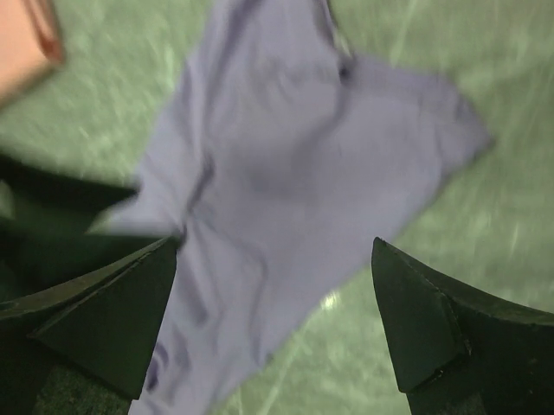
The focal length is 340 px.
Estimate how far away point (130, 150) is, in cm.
43.2
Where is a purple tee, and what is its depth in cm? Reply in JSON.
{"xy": [294, 199], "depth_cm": 35.1}
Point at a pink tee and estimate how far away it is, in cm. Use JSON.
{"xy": [22, 39], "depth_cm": 45.3}
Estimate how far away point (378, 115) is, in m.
0.322
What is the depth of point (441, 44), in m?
0.301
